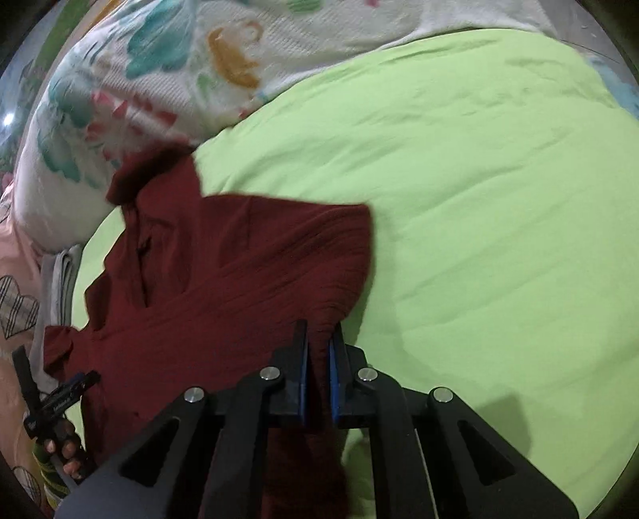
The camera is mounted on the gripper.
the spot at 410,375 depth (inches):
4.0
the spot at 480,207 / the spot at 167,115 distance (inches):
16.7
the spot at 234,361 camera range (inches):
5.8
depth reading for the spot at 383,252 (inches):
5.5
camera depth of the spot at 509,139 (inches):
5.1
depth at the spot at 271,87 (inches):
11.4
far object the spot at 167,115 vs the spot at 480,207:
spot at 167,115
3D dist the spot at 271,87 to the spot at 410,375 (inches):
15.0
